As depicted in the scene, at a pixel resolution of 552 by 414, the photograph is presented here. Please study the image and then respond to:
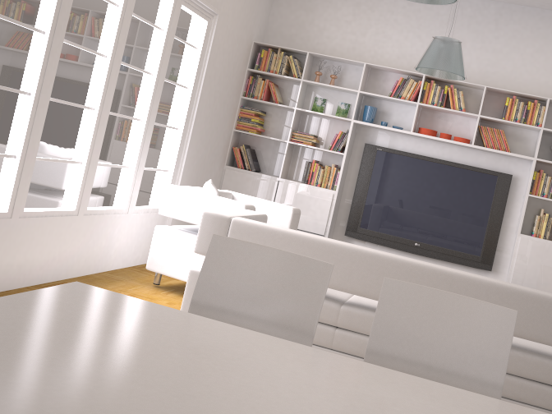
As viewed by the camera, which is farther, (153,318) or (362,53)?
(362,53)

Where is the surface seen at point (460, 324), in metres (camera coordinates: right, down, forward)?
(0.64, 0.41, 2.53)

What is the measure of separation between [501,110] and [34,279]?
16.8 feet

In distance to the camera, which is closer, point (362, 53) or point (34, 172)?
point (34, 172)

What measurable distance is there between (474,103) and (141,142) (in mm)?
3750

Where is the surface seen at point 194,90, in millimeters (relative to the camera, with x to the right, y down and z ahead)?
(-791, -1129, 7082)

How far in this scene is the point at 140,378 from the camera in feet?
5.46

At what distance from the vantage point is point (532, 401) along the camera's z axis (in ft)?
12.8

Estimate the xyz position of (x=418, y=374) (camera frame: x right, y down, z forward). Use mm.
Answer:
(490, 574, 2516)

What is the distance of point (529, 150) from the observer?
7749 mm

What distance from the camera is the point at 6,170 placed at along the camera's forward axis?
15.6 feet

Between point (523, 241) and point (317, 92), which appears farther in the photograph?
point (317, 92)

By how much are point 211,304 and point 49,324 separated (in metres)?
0.86

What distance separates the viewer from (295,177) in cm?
846

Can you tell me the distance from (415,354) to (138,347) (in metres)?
1.06

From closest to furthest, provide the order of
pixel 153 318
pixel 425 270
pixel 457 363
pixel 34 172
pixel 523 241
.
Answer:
pixel 153 318
pixel 457 363
pixel 425 270
pixel 34 172
pixel 523 241

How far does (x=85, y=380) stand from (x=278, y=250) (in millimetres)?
1246

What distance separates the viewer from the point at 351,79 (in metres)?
8.27

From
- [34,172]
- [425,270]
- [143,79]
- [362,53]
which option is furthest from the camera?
[362,53]

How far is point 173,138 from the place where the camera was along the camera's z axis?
702cm

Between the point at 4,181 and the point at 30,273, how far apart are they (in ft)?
2.53

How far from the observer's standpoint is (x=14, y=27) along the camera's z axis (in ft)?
14.6

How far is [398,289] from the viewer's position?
2.59 m
